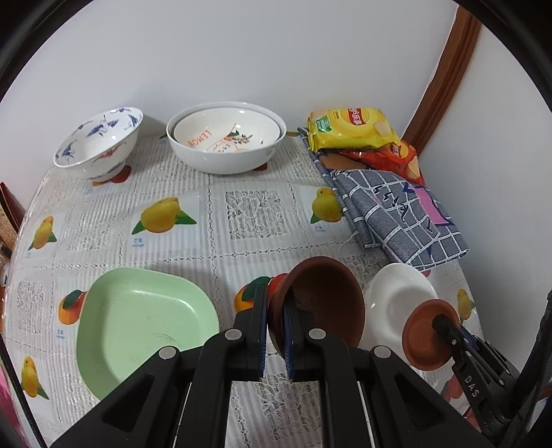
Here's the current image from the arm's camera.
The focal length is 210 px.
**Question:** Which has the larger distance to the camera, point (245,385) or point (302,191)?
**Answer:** point (302,191)

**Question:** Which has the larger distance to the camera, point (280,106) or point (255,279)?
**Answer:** point (280,106)

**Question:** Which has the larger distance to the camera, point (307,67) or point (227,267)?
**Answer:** point (307,67)

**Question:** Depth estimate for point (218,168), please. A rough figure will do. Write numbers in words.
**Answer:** two hundred eighty-five millimetres

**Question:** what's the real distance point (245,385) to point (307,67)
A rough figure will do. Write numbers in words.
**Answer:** five hundred thirty-two millimetres

